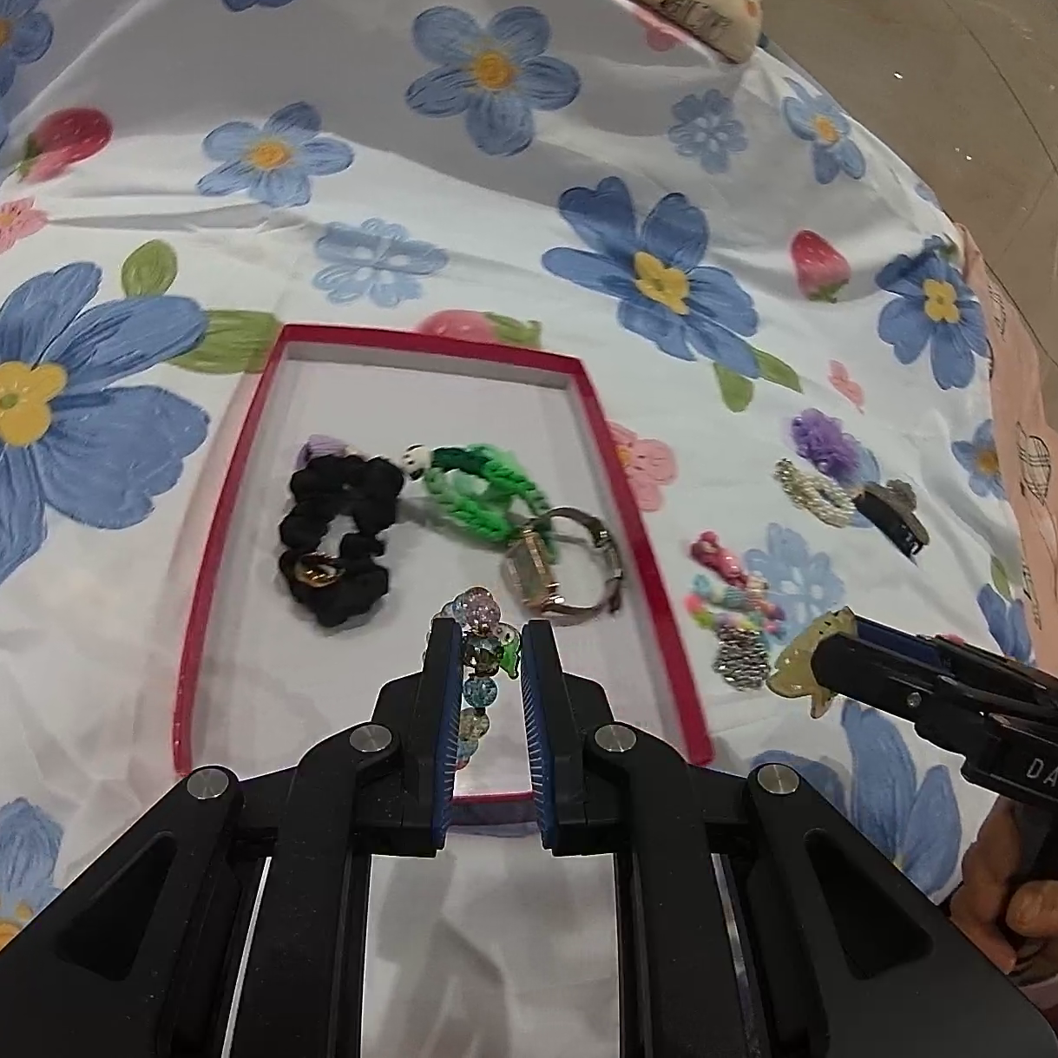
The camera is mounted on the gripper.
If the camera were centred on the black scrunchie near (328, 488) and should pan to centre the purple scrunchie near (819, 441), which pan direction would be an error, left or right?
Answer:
left
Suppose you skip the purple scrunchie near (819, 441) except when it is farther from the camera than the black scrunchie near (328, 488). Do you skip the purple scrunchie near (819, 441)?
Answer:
no
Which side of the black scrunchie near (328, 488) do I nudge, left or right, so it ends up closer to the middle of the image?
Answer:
left
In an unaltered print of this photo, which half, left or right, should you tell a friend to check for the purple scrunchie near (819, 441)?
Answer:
right
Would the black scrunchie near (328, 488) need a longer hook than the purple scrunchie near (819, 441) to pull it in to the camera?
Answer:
no
